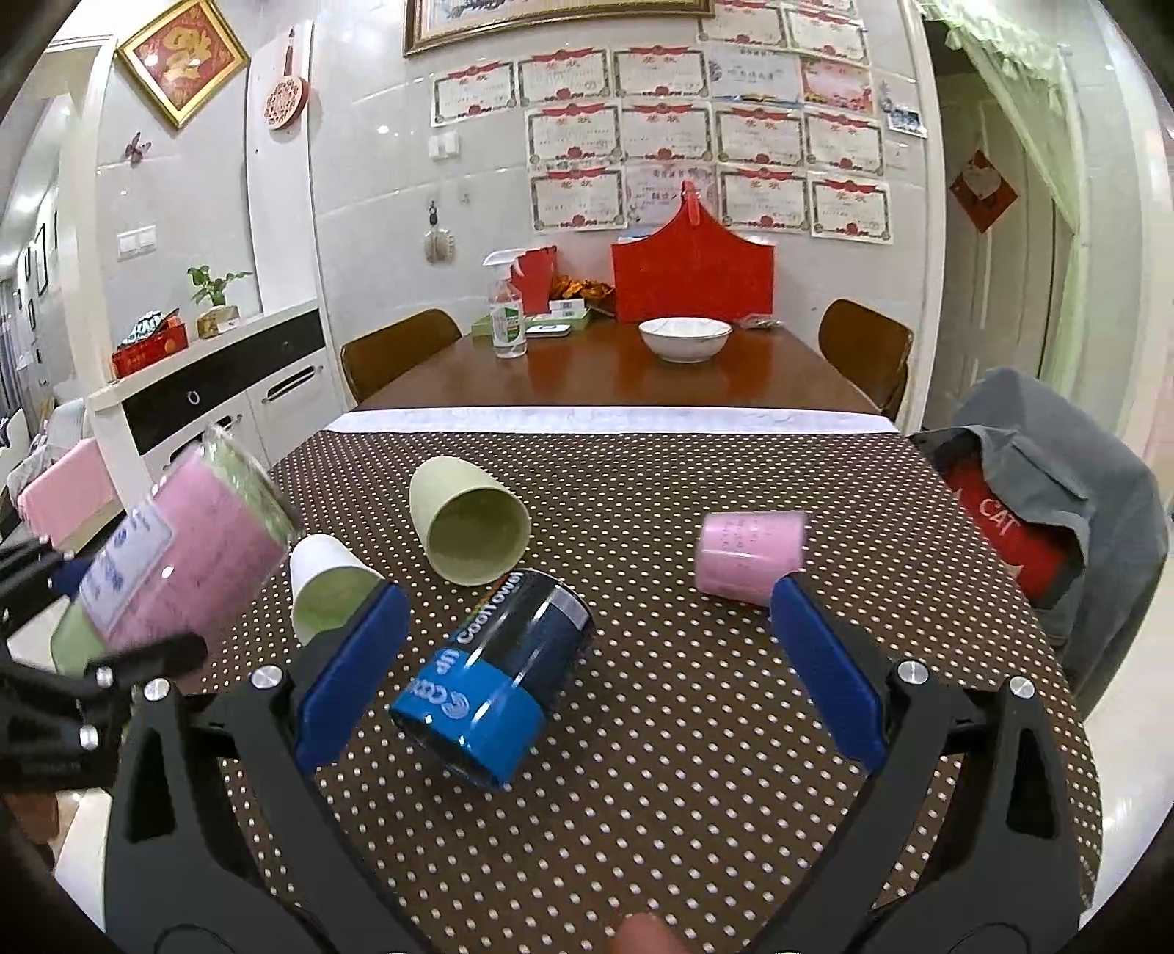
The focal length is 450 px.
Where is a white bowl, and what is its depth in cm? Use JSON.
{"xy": [679, 339], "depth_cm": 73.7}
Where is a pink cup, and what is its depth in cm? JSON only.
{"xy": [743, 551], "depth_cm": 26.1}
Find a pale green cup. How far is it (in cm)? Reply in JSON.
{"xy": [470, 525], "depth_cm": 34.6}
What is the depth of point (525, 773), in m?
0.190
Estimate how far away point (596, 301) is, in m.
1.186
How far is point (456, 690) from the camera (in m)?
0.171
